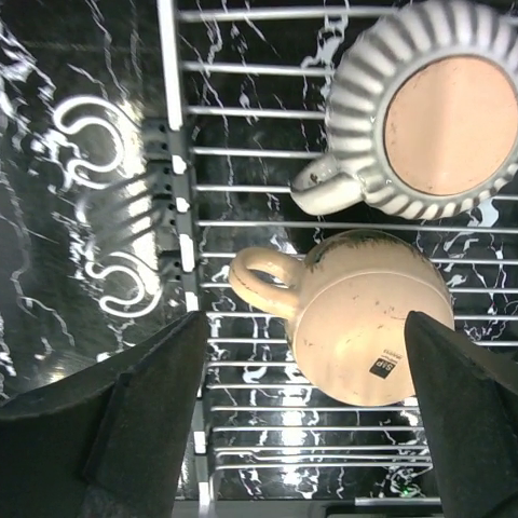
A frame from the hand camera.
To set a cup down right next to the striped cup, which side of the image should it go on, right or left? Right
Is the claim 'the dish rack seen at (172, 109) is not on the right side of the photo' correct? Yes
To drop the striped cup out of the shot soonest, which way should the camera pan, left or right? Left
